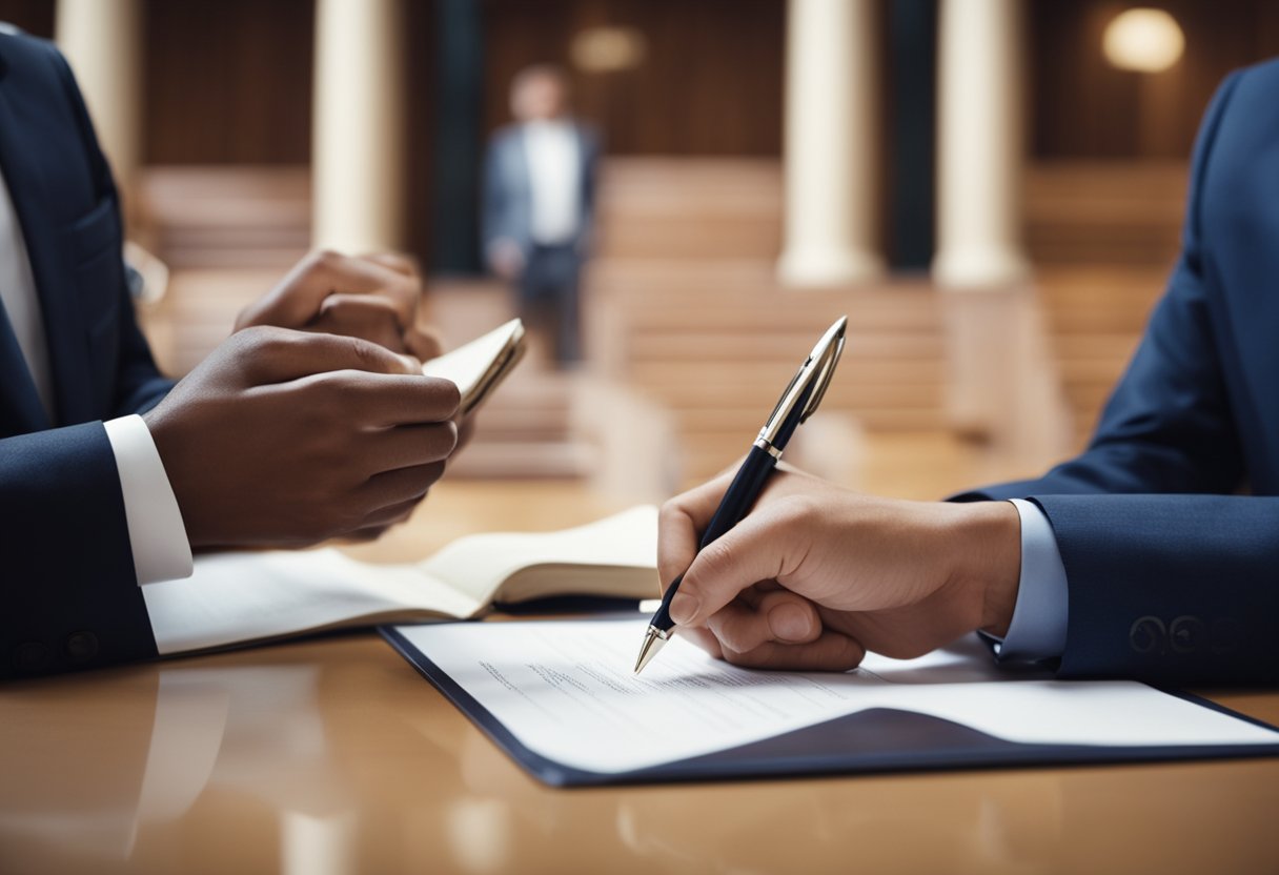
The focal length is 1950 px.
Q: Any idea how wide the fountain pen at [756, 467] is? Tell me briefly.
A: I'd say 0.010 metres.
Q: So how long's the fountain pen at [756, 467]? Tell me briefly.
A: around 0.144 metres
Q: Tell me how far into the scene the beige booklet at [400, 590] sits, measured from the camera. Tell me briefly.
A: Somewhere near 0.807 metres.
